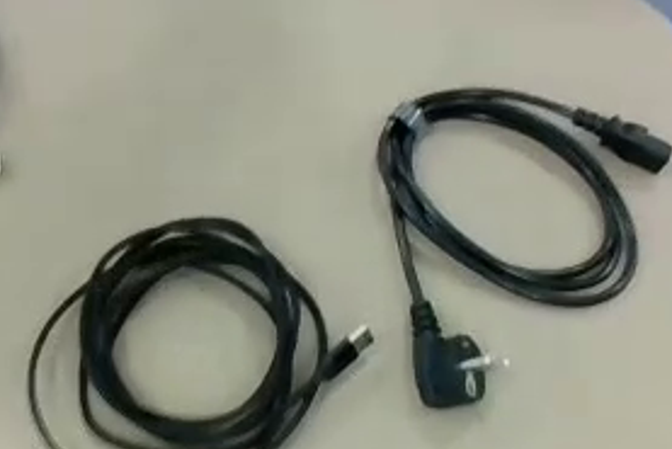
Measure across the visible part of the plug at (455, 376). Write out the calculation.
Real span ~ 4.6 cm
Opposite edges: (412, 343), (482, 397)
Apparent span = sqrt((482 - 412)**2 + (397 - 343)**2) = 88 px
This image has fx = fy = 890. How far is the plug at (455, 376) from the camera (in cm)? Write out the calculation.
Distance from the camera = focal length * real span / apparent span = 890 * 4.6 / 88 = 46.5 cm
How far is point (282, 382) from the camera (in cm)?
46.2
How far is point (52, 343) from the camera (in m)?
0.48
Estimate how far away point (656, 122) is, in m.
0.53
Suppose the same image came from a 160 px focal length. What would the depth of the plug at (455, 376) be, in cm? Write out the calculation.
Distance from the camera = focal length * real span / apparent span = 160 * 4.6 / 88 = 8.4 cm
